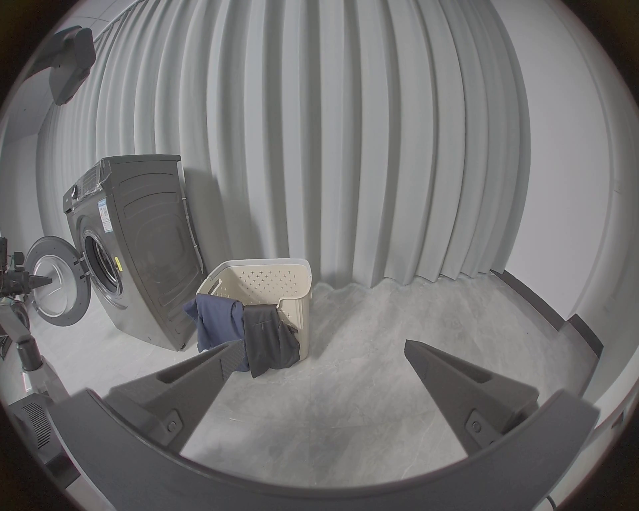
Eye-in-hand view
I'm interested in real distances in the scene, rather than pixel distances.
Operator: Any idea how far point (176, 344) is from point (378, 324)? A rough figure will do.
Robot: approx 969mm
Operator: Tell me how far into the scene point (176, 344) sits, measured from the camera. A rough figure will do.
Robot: Approximately 582mm.
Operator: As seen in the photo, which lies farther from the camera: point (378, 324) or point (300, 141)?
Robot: Point (378, 324) lies farther out.
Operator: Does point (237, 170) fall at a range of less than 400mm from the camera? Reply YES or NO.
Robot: NO.
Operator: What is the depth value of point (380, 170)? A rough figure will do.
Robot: The camera is 770mm from point (380, 170).
